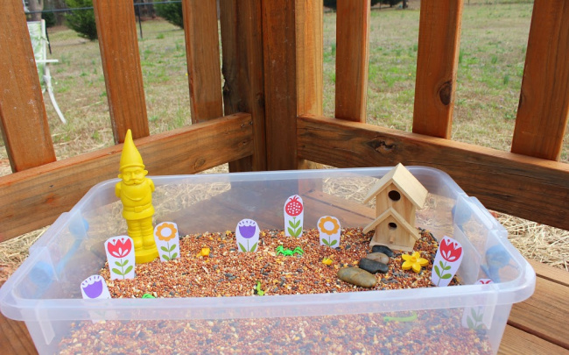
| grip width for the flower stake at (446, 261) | 3.3 cm |
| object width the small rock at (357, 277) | 2.3 cm |
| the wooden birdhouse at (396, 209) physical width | 8.4 cm |
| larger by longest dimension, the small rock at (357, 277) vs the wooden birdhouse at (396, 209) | the wooden birdhouse |
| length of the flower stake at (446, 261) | 6.3 cm |
